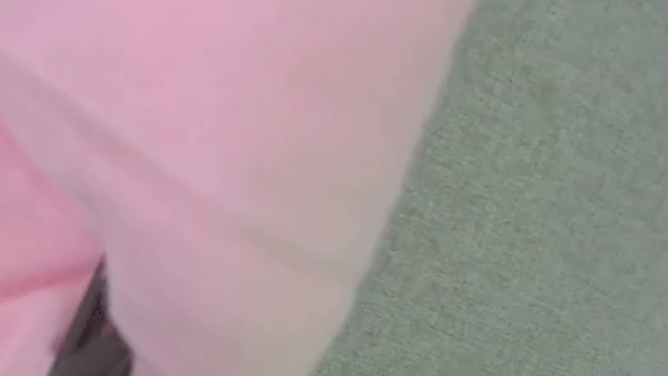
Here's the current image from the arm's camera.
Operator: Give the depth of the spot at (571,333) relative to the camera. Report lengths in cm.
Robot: 24.5 cm
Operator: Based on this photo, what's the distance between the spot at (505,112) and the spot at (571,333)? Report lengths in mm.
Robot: 85 mm
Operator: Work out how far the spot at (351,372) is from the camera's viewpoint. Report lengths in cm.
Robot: 20.4 cm
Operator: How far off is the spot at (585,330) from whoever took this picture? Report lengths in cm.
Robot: 24.9 cm
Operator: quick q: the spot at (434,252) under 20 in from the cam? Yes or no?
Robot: yes
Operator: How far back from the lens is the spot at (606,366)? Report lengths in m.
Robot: 0.256 m
